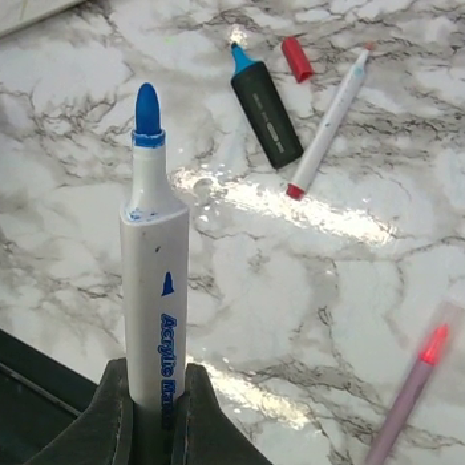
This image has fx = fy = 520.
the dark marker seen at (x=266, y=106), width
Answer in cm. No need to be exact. Approx. 3 cm
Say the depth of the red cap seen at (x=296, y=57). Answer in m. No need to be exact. Approx. 0.36 m
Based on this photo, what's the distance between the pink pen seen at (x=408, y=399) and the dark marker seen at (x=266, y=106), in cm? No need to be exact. Approx. 22 cm
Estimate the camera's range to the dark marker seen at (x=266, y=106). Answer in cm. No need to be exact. Approx. 36 cm
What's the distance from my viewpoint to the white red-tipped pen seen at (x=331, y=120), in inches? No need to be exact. Approx. 14 in
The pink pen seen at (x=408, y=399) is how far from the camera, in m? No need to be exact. Approx. 0.33 m
